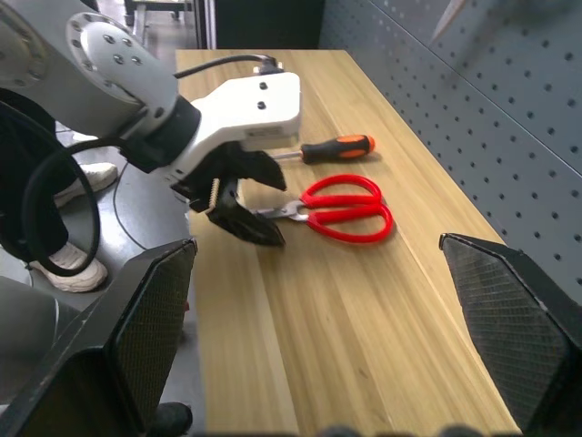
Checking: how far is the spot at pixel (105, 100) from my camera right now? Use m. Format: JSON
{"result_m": 0.197}
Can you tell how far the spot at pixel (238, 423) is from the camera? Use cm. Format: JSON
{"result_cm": 21.4}
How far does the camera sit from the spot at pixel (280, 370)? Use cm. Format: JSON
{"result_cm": 23.8}
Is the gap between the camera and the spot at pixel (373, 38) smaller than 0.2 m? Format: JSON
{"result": false}
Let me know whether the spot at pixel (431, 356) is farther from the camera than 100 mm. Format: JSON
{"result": true}
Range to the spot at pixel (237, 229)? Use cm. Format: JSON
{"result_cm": 28.3}
